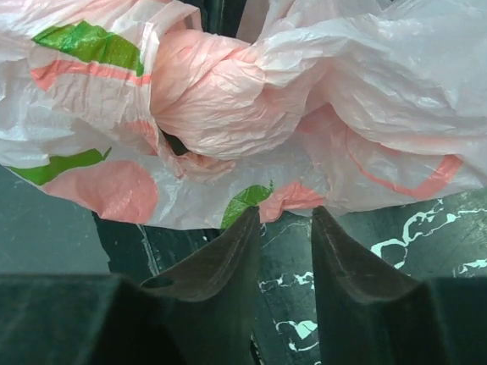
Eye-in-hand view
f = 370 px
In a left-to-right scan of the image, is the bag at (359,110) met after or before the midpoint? after
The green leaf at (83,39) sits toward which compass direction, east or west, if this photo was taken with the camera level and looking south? east
